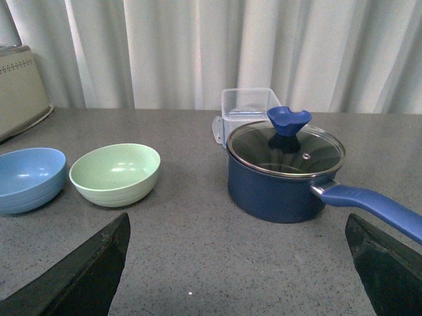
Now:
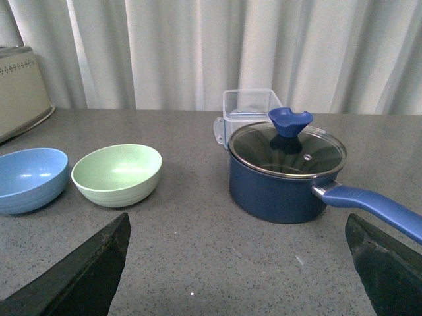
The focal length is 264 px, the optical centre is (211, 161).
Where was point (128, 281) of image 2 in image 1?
[126, 281]
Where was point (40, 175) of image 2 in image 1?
[38, 175]
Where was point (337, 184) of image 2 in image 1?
[336, 183]
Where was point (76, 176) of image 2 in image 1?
[74, 176]
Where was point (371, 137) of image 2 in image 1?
[370, 137]
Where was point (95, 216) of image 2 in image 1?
[94, 215]
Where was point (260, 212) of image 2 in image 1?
[259, 211]
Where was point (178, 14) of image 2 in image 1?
[177, 13]
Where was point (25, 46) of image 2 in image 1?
[23, 45]
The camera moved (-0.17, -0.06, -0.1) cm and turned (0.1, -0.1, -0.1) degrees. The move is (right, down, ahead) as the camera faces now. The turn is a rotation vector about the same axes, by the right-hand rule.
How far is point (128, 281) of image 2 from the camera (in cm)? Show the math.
Same point in image 1: (126, 281)
Lens distortion: small
Corrected for the turn = (126, 281) rotated by (-0.1, 0.1, 0.1) degrees = (126, 281)
Disparity in x = 126 - 128 = -2 px, too small to triangulate
Depth by eye ≈ 28.7 cm
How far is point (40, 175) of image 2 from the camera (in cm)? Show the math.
Same point in image 1: (38, 175)
Lens distortion: small
Corrected for the turn = (38, 175) rotated by (-0.1, 0.1, 0.1) degrees = (39, 175)
Disparity in x = 39 - 40 = -1 px, too small to triangulate
Depth by eye ≈ 45.4 cm
